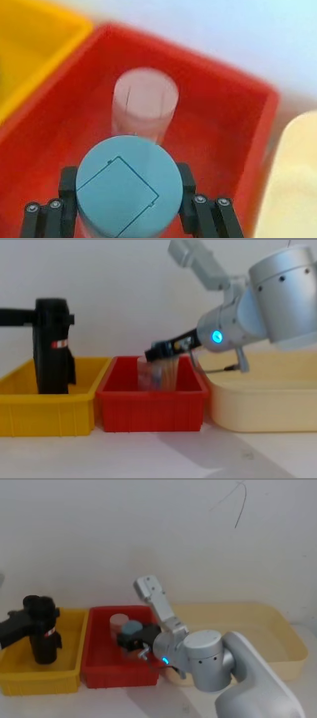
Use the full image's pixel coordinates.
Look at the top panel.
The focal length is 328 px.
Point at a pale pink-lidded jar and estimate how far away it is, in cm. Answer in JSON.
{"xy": [145, 101], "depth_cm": 24.9}
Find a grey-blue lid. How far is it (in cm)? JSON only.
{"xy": [128, 188], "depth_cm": 14.0}
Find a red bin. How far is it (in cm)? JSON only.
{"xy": [226, 129], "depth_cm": 33.0}
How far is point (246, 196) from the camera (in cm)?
21.6
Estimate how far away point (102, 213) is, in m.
0.14
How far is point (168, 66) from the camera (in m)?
0.32
